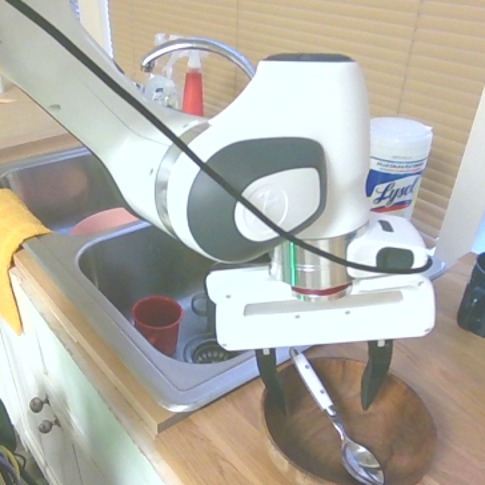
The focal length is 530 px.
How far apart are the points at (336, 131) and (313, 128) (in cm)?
1.9
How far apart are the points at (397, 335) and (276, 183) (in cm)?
21.7
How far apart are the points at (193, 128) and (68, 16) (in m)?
0.11
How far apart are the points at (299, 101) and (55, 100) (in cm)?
17.1
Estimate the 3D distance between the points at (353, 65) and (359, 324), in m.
0.22
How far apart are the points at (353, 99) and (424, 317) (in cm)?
20.6
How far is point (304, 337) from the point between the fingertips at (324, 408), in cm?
11.0
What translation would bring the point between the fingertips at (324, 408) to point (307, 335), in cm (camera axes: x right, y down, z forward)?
-3.4, -8.3, -6.8
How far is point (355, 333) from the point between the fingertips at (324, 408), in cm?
11.3
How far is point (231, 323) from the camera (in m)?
0.49
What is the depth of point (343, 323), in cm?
47.7
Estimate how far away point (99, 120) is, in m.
0.40
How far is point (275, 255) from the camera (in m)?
0.44
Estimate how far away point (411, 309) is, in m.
0.46
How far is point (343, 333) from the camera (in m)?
0.48
